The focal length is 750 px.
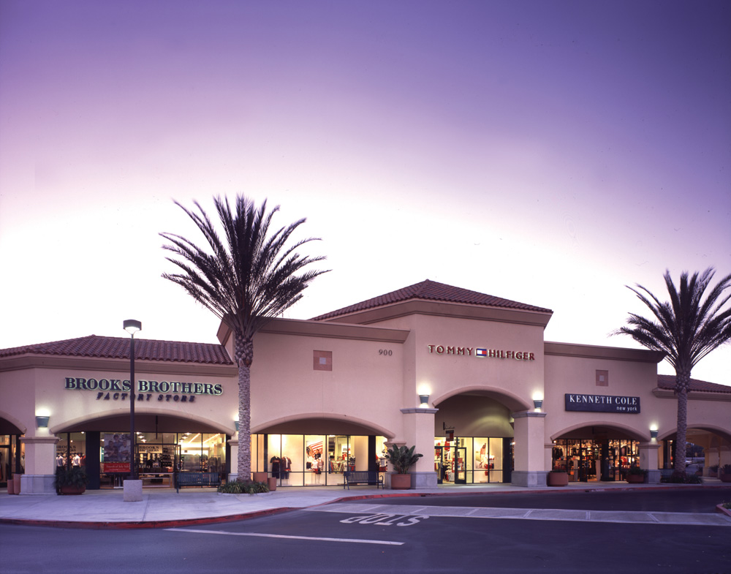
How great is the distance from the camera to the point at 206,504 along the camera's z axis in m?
23.0

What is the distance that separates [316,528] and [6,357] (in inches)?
632

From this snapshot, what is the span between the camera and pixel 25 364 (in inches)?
1080

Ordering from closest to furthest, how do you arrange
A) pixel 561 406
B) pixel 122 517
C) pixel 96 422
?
pixel 122 517, pixel 96 422, pixel 561 406

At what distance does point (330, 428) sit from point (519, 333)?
9688 mm

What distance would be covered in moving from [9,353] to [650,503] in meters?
23.5

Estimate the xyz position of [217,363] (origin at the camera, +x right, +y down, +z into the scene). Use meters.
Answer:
(-5.83, 3.02, 29.62)

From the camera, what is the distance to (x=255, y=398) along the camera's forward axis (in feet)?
98.2

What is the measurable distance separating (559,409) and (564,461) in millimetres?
5597

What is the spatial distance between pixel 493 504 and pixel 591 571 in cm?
1235

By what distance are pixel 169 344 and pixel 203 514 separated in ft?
43.3

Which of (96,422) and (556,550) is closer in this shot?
(556,550)

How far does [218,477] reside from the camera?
29.3 meters

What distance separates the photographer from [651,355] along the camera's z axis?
128ft

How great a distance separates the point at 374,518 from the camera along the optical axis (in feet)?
65.0

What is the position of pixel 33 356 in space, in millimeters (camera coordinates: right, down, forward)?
(-11969, 2507, 27156)

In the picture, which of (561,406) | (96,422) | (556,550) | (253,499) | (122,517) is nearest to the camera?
(556,550)

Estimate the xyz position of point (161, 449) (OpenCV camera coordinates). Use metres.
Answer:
(-8.75, 6.98, 32.34)

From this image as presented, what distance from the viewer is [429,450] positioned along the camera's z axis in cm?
3194

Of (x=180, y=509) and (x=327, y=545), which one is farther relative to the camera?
(x=180, y=509)

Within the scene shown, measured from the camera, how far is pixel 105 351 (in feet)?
94.2

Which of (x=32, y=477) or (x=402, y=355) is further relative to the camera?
(x=402, y=355)

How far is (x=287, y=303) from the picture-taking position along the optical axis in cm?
2841
